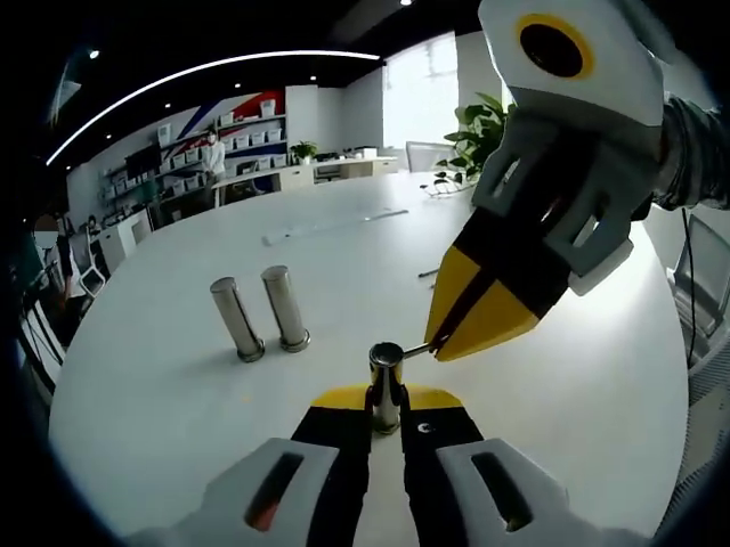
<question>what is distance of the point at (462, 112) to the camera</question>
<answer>625 millimetres.</answer>
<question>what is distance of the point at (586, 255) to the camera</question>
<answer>60 millimetres.</answer>
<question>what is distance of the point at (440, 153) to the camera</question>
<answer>1593 millimetres.</answer>
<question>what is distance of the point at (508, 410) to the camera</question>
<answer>120 millimetres.</answer>
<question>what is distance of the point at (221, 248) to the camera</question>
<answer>366 millimetres.</answer>
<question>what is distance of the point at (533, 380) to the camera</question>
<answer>137 millimetres.</answer>
